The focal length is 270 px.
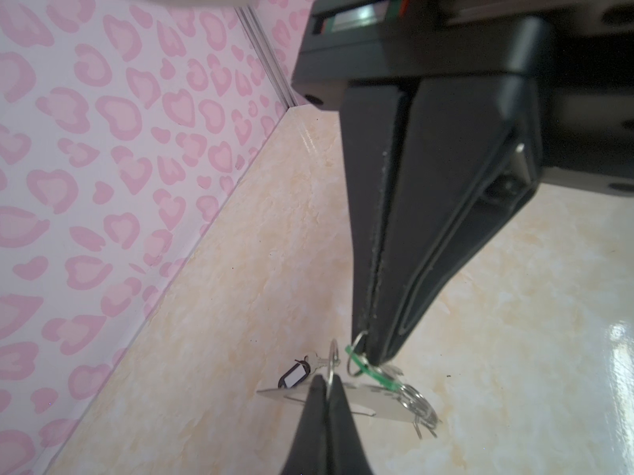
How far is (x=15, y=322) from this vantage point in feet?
1.344

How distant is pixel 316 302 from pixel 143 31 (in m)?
0.574

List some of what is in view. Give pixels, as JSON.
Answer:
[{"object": "green-tagged key", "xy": [381, 379]}]

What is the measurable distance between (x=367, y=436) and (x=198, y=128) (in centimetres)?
63.6

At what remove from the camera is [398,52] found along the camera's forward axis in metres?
0.063

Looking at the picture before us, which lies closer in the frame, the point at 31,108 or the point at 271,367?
the point at 271,367

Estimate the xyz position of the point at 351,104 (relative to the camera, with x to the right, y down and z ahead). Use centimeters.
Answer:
(1.0, -3.5, 7.4)

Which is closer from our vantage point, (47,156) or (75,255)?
(47,156)

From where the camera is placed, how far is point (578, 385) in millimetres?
235

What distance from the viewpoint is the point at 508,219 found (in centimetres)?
9.0

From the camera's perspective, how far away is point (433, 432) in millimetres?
256

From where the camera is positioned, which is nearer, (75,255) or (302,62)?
(302,62)

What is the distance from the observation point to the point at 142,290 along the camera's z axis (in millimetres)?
550

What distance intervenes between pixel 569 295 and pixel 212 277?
0.528 m

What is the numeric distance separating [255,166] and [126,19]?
0.339m

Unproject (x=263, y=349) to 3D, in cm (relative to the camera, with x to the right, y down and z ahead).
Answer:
(-7.7, 15.2, 38.8)

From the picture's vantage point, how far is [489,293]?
0.306 meters

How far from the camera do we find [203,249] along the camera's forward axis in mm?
583
